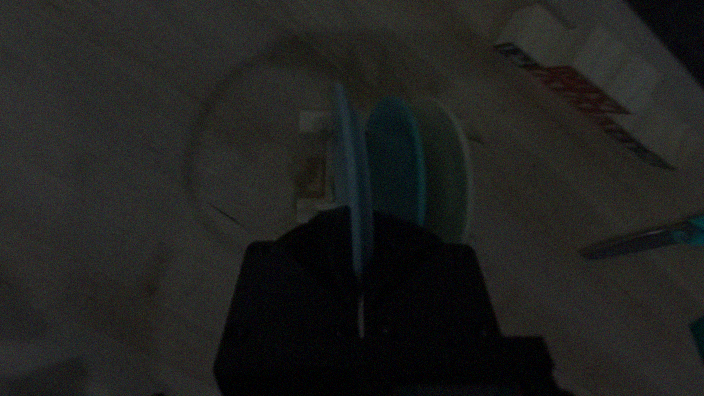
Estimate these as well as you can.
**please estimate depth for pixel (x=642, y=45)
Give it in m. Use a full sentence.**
In this image, the depth of pixel (x=642, y=45) is roughly 0.316 meters.

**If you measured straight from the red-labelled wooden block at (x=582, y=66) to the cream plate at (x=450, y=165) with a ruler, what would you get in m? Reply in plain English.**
Straight-line distance, the red-labelled wooden block at (x=582, y=66) to the cream plate at (x=450, y=165): 0.123 meters.

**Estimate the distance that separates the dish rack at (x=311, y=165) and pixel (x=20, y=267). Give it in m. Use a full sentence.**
The real-world distance between the dish rack at (x=311, y=165) and pixel (x=20, y=267) is approximately 0.224 meters.

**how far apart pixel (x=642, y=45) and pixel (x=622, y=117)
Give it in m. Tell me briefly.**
Pixel (x=642, y=45) and pixel (x=622, y=117) are 0.067 meters apart.

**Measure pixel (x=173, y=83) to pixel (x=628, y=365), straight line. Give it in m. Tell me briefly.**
Between pixel (x=173, y=83) and pixel (x=628, y=365), the distance is 0.487 meters.

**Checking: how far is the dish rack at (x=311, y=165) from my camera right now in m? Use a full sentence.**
The depth at the dish rack at (x=311, y=165) is 0.305 meters.

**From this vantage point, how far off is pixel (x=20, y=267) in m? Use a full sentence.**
From the viewpoint of this photo, pixel (x=20, y=267) is 0.292 meters away.

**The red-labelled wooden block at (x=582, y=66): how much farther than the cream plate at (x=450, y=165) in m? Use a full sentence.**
Taking the cream plate at (x=450, y=165) as the reference, the red-labelled wooden block at (x=582, y=66) is farther away by 0.043 meters.

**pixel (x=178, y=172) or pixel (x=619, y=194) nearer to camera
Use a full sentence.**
Weighing pixel (x=178, y=172) against pixel (x=619, y=194) for camera distance, the nearer is pixel (x=178, y=172).

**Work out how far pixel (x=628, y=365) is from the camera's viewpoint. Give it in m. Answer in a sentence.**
The distance between the camera and pixel (x=628, y=365) comes out to 0.402 meters.

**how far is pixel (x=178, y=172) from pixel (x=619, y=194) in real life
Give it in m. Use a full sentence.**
The vector from pixel (x=619, y=194) to pixel (x=178, y=172) has a length of 0.364 meters.

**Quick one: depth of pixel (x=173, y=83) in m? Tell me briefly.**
Pixel (x=173, y=83) appears at a camera distance of 0.277 meters.

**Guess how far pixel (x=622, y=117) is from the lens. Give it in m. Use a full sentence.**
Seen from the camera, pixel (x=622, y=117) lies at a depth of 0.301 meters.

